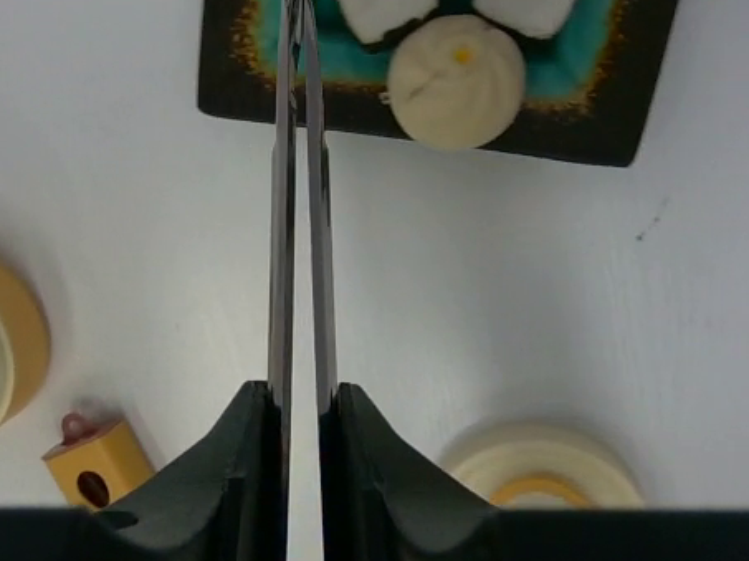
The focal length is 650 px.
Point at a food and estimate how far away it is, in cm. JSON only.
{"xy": [457, 73], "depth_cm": 26.5}
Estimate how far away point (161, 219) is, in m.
0.36
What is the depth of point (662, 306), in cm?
31.8
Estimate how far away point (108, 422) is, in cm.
39.6
